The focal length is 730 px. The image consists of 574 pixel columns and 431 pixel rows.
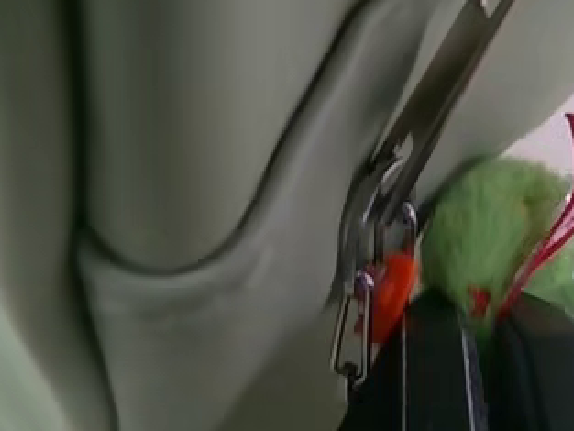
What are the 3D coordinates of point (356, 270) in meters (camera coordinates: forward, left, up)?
(0.090, -0.009, -0.007)

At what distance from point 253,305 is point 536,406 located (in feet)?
0.093

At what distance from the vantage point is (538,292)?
0.289 feet

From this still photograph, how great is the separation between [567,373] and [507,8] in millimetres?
37

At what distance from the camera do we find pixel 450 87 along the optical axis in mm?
76

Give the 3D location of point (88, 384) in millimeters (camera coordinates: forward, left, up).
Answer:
(70, 18, -16)

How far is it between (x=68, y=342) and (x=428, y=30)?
4.2 cm

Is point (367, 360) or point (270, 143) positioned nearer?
point (270, 143)

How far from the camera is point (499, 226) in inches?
3.41

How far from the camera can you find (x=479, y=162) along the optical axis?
3.67 inches

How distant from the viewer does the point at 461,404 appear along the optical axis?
6.5 centimetres

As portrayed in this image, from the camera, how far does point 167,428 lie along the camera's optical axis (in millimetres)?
79

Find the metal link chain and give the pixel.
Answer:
[450, 76]

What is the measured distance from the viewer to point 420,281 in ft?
0.289

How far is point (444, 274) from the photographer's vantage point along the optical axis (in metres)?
0.085

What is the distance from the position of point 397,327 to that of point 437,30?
0.031 metres
